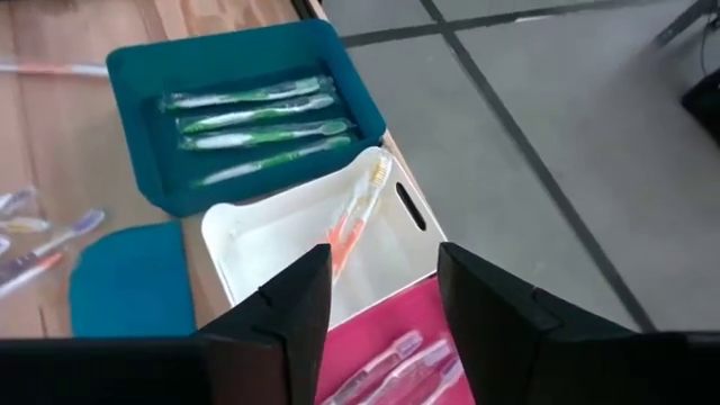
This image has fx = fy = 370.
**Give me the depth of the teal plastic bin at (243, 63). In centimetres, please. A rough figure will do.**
46 cm.

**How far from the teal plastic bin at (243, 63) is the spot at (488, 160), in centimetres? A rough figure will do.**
136 cm.

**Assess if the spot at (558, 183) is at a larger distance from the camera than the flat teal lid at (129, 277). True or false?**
True.

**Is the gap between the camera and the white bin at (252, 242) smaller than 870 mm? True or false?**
True.

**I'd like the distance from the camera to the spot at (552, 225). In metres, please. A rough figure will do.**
1.54 m.

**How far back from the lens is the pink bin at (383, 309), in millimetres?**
381 mm.

